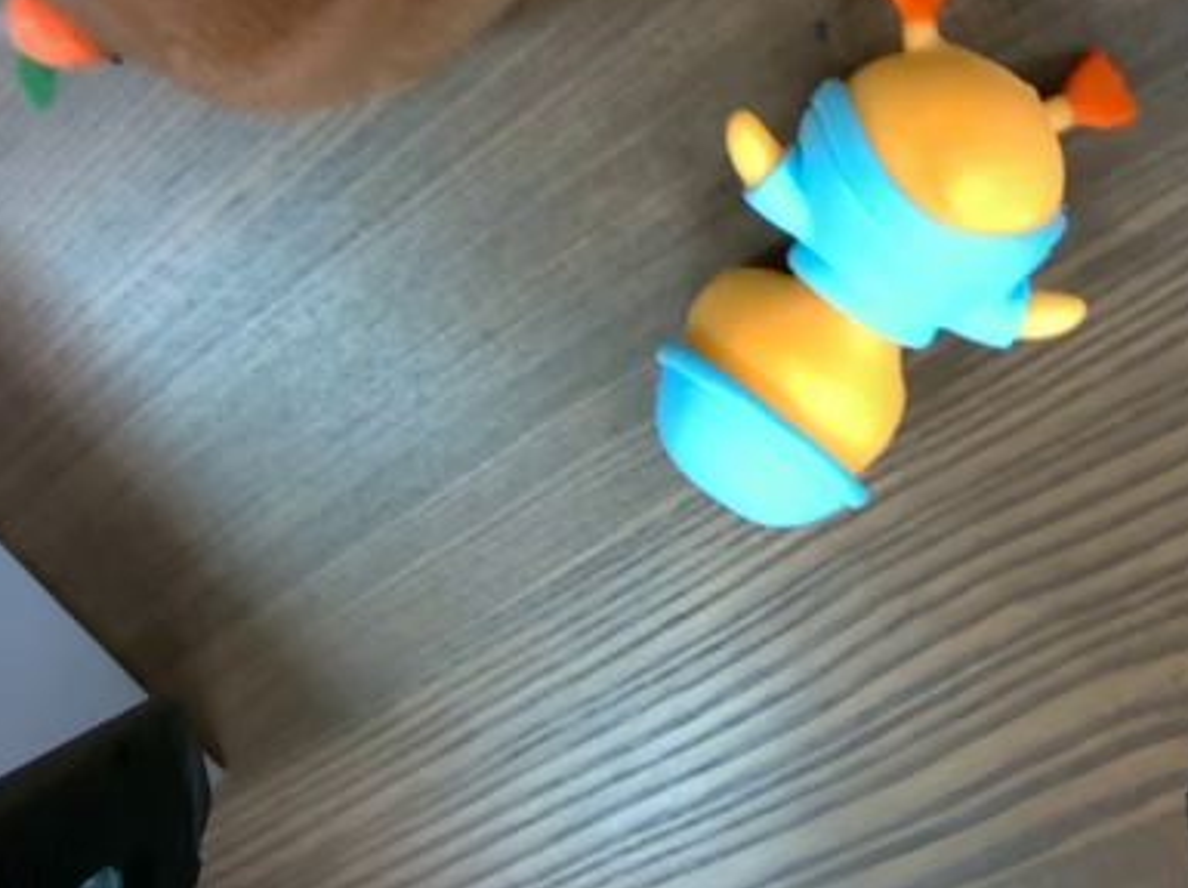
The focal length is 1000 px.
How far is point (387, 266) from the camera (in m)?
0.25
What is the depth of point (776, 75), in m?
0.22
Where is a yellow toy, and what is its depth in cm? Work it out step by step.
Position in the image: (911, 195)
Edge pixels: (689, 477), (1022, 81)
Size in the image = √((1022 − 689)² + (477 − 81)²) = 517 px
True size ≈ 10.0 cm
Distance = focal length × true size / size in the image = 1000 × 10.0 / 517 = 19.3 cm
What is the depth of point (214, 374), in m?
0.27
